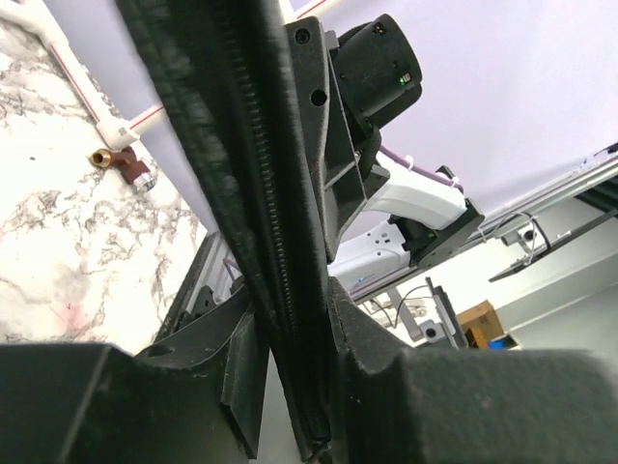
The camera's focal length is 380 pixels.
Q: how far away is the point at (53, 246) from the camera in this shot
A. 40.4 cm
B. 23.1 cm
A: A
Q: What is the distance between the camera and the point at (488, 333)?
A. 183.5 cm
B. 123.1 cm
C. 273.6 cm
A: C
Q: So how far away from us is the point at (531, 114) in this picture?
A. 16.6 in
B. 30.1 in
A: B
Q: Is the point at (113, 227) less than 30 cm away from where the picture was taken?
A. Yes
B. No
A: B
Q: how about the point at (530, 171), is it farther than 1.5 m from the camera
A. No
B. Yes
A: A
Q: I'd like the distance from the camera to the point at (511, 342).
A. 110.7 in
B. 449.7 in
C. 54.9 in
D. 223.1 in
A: A
